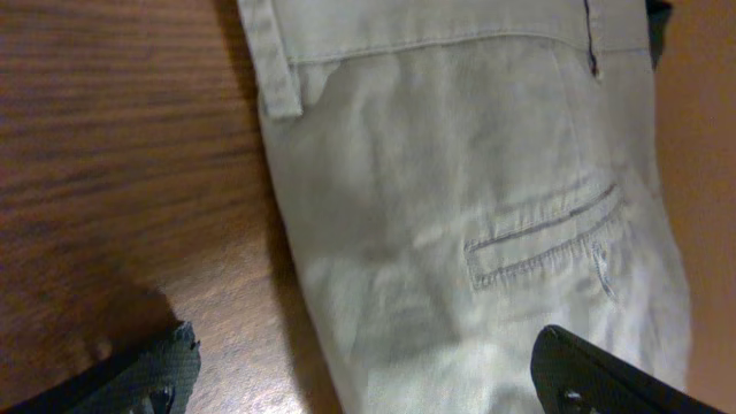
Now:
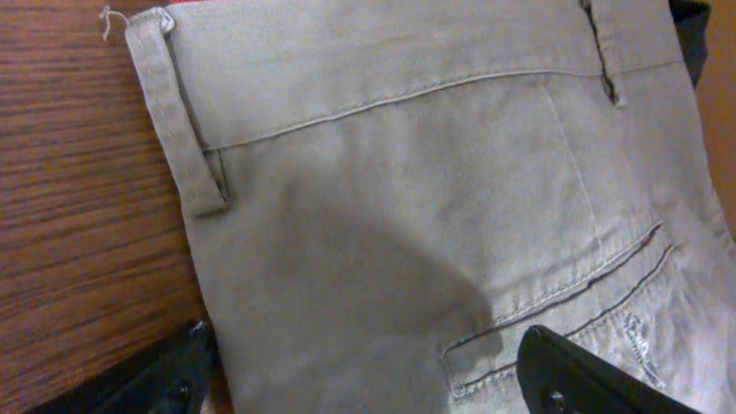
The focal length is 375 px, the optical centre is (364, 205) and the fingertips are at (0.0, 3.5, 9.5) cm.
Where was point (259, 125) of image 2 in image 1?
[333, 47]
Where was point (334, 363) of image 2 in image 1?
[387, 252]
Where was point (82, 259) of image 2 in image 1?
[180, 144]
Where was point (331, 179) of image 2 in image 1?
[389, 102]
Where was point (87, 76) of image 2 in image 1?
out of view
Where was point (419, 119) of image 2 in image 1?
[459, 61]
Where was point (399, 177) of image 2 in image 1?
[442, 107]
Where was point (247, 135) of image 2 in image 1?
[323, 54]
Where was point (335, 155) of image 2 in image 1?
[393, 82]
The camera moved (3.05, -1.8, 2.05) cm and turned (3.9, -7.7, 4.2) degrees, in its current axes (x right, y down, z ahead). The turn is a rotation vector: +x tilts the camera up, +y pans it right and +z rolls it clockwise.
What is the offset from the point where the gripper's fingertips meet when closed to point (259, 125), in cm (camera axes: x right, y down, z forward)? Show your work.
Match in image 1: (333, 47)
Lens distortion: small
Without the rotation = (333, 47) rotated by (-3.9, 7.7, -4.2) degrees = (373, 78)
Shift in x = 373 - 259 = 114 px
Pixels from centre = 373 - 364 = 9 px
Depth = (focal length · move right - pixels from centre · move ahead) / shift = (375 · 3.05 - 9 · 2.05) / 114 = (1143.75 - 18.45) / 114 = 1125.3 / 114 = 9.9 cm
Right of the camera = (x - centre x) · depth / focal length = (259 - 364) · 9.9 / 375 = -2.8 cm
Down from the camera = (y - centre y) · depth / focal length = (125 - 205) · 9.9 / 375 = -2.1 cm
Offset = (right, down, depth) - fingertips = (-2.8, -2.1, 9.9) - (0.0, 3.5, 9.5) = (-2.8, -5.6, 0.4) cm
Between the fingers? no
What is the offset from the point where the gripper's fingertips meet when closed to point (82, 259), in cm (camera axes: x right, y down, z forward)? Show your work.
Match in image 1: (180, 144)
Lens distortion: small
Without the rotation = (180, 144) rotated by (-3.9, 7.7, -4.2) degrees = (237, 184)
Shift in x = 237 - 82 = 155 px
Pixels from centre = 237 - 364 = -127 px
Depth = (focal length · move right - pixels from centre · move ahead) / shift = (375 · 3.05 - (-127) · 2.05) / 155 = (1143.75 - (-260.35)) / 155 = 1404.1 / 155 = 9.1 cm
Right of the camera = (x - centre x) · depth / focal length = (82 - 364) · 9.1 / 375 = -6.8 cm
Down from the camera = (y - centre y) · depth / focal length = (259 - 205) · 9.1 / 375 = 1.3 cm
Offset = (right, down, depth) - fingertips = (-6.8, 1.3, 9.1) - (0.0, 3.5, 9.5) = (-6.8, -2.2, -0.4) cm
Between the fingers? no
